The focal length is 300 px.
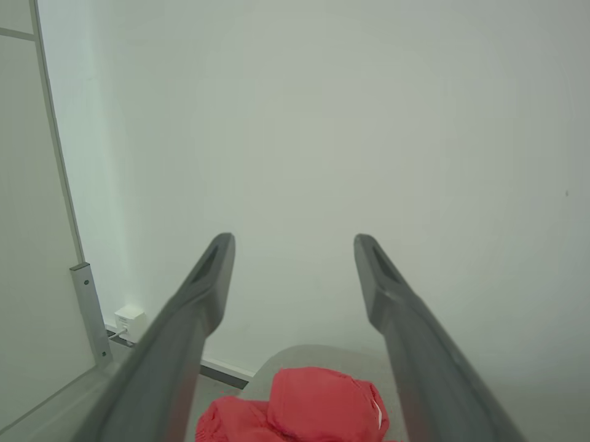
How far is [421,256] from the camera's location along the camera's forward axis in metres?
0.543

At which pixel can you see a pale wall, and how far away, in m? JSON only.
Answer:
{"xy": [442, 123], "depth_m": 0.493}

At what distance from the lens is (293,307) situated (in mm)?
668

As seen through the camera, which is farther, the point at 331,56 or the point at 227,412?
the point at 331,56

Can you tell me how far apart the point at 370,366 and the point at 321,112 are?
44.3cm

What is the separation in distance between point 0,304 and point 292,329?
2.133ft

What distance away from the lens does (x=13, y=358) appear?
2.012 ft

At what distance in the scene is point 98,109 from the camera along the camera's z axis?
0.778 metres

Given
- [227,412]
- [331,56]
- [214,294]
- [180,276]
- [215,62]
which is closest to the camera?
[214,294]

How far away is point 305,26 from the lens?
54.4cm

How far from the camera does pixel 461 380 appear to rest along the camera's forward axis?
0.187 feet

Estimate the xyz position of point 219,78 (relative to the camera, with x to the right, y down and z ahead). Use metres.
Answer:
(-0.159, -0.301, 0.627)

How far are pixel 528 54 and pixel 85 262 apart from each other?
1.014 metres

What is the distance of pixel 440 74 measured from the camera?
1.583 ft

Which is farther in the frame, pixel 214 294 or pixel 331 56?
pixel 331 56

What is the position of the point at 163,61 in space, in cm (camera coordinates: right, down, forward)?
(-29.9, -36.5, 67.2)

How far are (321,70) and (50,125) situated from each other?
647 mm

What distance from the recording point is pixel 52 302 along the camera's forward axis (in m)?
0.689
